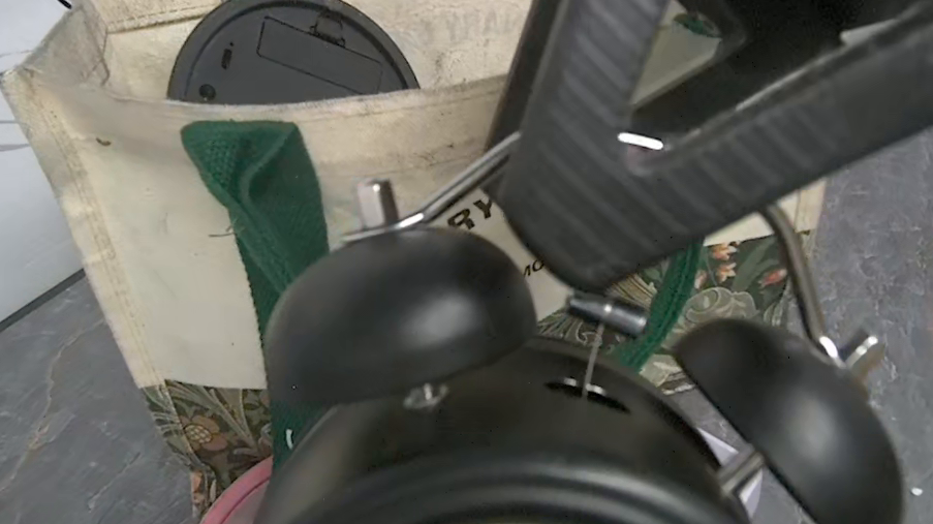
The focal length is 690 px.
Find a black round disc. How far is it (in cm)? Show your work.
Pixel: (276, 50)
Edge pixels: (178, 56), (392, 41)
Span in the image = √((392 − 178)² + (56 − 41)²) = 215 px
Physical span ≈ 9.5 cm
Depth = focal length × physical span / span in the image = 690 × 9.5 / 215 = 30.5 cm
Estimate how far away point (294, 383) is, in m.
0.088
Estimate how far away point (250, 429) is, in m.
0.330
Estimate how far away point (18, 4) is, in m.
0.493
